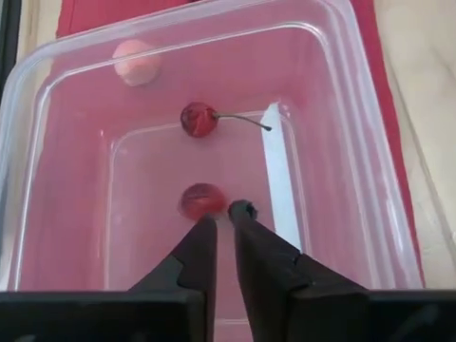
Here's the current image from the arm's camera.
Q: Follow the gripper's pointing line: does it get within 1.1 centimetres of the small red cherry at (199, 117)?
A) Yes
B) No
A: B) No
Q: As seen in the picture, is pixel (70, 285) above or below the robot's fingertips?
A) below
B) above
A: A) below
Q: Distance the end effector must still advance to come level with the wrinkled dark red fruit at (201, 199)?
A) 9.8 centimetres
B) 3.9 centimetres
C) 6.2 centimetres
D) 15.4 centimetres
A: C) 6.2 centimetres
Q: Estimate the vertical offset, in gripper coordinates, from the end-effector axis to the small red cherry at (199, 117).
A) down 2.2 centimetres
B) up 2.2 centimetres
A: B) up 2.2 centimetres
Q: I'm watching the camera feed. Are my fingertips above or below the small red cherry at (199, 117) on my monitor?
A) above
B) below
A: B) below
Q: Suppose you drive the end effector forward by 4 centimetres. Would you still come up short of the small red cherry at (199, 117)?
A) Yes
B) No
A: A) Yes
